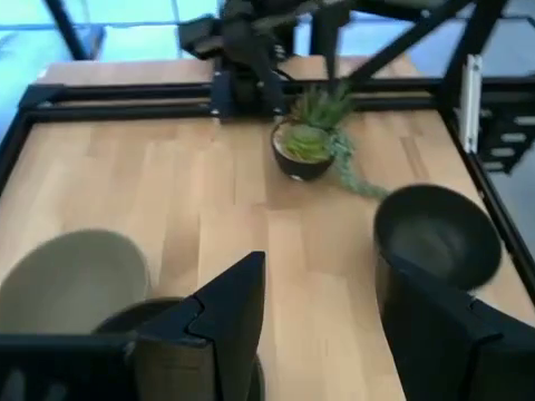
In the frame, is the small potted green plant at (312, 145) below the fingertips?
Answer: no
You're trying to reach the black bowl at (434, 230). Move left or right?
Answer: right
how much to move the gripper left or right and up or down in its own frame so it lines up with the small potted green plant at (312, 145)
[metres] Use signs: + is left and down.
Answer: -0.020, 0.040
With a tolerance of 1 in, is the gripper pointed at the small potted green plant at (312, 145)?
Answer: no
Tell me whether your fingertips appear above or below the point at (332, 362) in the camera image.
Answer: above
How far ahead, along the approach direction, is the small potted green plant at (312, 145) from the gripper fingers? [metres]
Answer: 0.408
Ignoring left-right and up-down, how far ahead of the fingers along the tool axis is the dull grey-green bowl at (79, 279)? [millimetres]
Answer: 272
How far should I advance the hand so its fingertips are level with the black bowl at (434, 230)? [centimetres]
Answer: 35.0
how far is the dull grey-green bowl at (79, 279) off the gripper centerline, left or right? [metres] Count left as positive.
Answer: 0.261
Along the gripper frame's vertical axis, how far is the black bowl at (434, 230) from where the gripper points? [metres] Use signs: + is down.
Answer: 0.144
